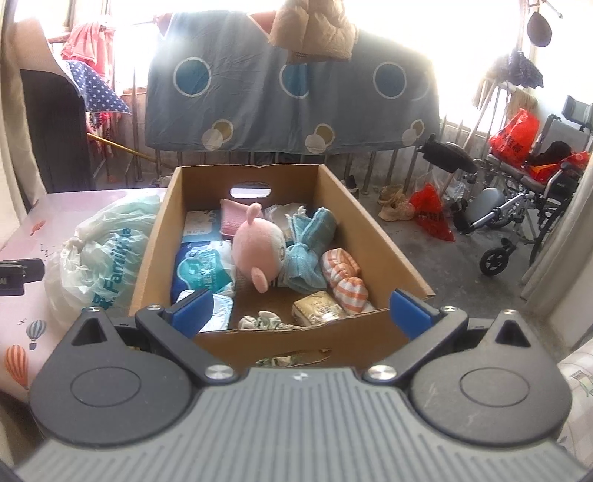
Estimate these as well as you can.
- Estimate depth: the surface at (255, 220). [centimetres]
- It's roughly 38.1 centimetres from the lens.
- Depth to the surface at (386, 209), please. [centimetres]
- About 150.5 centimetres.
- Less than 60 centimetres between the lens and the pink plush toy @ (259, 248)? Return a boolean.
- true
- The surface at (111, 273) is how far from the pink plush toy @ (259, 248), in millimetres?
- 202 millimetres or so.
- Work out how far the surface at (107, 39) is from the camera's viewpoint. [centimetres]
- About 102.3 centimetres from the camera.
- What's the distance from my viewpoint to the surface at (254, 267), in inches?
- Roughly 14.0 inches from the viewpoint.
